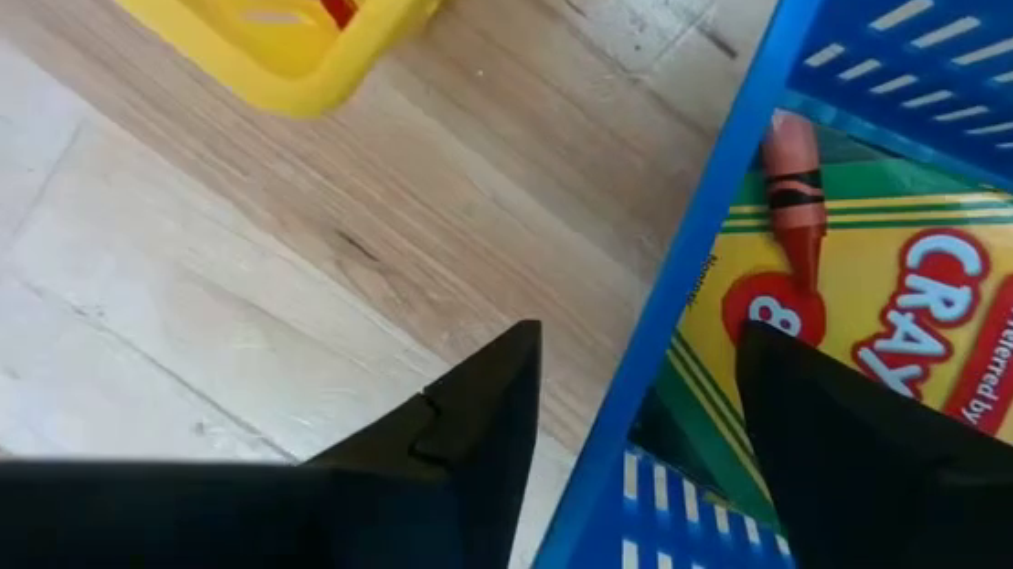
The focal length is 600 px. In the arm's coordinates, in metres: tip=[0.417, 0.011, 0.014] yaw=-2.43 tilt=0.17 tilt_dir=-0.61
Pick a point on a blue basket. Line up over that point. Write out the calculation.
Blue basket: pixel (959, 46)
Where the gripper would land: (636, 302)
Gap right in the picture ≈ 0.044 m
Gap up in the picture ≈ 0.051 m
Picture right, in the arm's axes = (cos(yaw), sin(yaw)) = (cos(-2.43), sin(-2.43)) = (-0.757, -0.653)
Picture up, in the arm's axes = (-sin(yaw), cos(yaw)) = (0.653, -0.757)
Move = gap right × picture right + gap up × picture up = 0.044 × (-0.757, -0.653) + 0.051 × (0.653, -0.757) = (0.000, -0.067) m
Target = tip + move = (0.417, 0.011) + (0.000, -0.067) = (0.417, -0.056) m
Length of the move = √(0.000² + (-0.067)²) = 0.067 m
Lined up to begin with (within 0.02 m)? 0.067 ≥ 0.02, so no
